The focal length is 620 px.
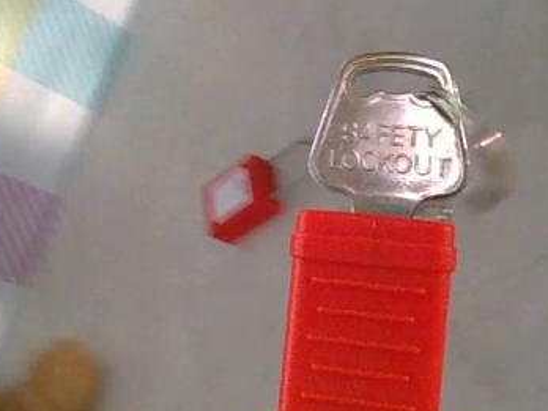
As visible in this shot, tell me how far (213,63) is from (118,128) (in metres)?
0.12

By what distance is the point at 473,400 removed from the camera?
0.840 ft

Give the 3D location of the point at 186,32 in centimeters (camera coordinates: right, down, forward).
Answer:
(-7.3, -14.7, 54.4)

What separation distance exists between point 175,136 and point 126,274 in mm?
113

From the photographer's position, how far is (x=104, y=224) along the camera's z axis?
520mm

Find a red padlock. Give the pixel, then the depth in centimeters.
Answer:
[362, 399], 7.1 centimeters

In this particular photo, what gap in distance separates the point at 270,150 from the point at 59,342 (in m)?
0.19

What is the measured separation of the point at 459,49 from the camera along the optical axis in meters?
0.33

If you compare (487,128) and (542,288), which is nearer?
(542,288)

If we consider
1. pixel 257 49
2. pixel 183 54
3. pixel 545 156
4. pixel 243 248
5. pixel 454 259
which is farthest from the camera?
pixel 183 54

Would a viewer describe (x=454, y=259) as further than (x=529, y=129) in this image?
No

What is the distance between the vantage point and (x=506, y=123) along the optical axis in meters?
0.29

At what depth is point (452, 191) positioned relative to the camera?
8.2 cm

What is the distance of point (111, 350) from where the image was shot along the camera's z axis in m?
0.45

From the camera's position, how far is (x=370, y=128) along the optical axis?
0.282ft

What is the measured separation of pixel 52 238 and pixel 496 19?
0.42 meters

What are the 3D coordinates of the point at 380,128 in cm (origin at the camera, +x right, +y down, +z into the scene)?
(1.5, -1.1, 8.6)

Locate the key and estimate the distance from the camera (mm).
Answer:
(386,144), 85 mm

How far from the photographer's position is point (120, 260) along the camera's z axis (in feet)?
1.59
